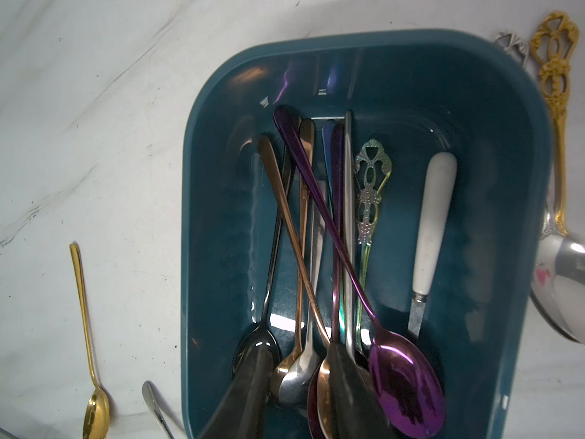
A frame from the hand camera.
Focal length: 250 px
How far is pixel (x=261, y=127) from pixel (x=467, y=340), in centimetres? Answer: 17.2 cm
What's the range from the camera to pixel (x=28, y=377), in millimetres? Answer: 319 mm
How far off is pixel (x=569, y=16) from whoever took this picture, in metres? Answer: 0.130 m
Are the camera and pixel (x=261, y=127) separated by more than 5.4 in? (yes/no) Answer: Yes
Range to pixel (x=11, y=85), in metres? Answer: 0.277 m
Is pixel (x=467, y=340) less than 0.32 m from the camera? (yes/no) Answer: Yes
